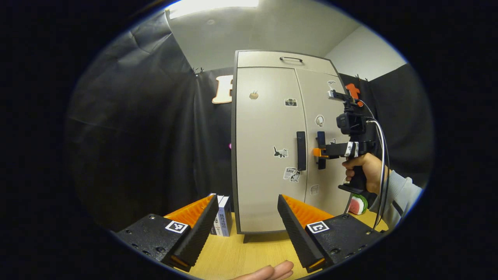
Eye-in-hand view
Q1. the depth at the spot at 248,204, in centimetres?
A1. 40.3

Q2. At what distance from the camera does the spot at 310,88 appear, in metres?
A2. 0.429

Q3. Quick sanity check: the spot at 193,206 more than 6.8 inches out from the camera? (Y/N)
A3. N

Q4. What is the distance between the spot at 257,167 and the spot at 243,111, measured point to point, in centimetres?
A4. 22.3

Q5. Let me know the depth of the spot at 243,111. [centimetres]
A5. 42.5

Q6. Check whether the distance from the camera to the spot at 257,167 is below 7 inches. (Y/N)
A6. N

